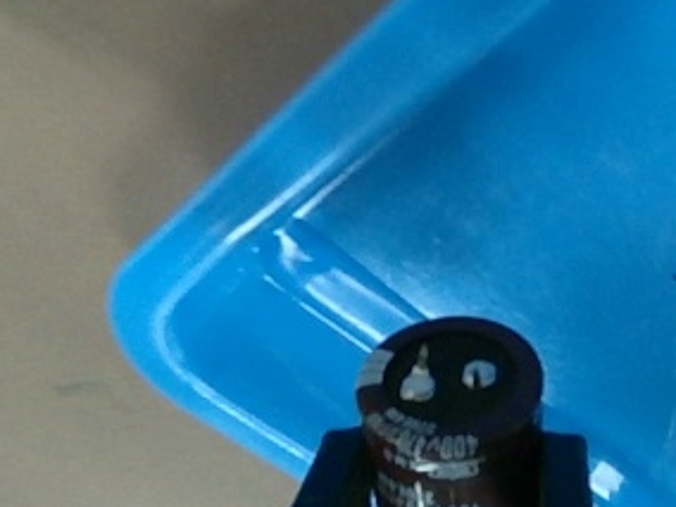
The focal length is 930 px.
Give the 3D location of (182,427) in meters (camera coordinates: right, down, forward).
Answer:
(-0.047, 0.054, 0.309)

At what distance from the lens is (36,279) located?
27.2 centimetres

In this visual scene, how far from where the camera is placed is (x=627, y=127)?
176 millimetres

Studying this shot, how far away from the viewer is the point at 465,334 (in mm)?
154

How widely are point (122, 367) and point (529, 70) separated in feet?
0.556

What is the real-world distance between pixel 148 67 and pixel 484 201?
78 mm

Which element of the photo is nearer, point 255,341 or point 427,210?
point 427,210

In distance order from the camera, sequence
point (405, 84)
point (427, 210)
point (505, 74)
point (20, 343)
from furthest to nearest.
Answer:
point (20, 343), point (427, 210), point (505, 74), point (405, 84)

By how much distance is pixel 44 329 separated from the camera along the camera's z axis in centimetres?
29.0

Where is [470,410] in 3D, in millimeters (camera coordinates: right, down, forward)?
(21, 24, 144)

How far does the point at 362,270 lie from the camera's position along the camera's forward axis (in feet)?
0.753

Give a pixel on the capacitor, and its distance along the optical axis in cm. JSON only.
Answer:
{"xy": [451, 465], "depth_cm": 14.0}

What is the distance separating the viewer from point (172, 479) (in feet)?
1.099

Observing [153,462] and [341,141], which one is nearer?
[341,141]

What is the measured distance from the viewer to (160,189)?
0.232 metres

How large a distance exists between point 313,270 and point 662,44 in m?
0.106

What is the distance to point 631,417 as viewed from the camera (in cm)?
24.2

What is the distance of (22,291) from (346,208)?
11.2cm
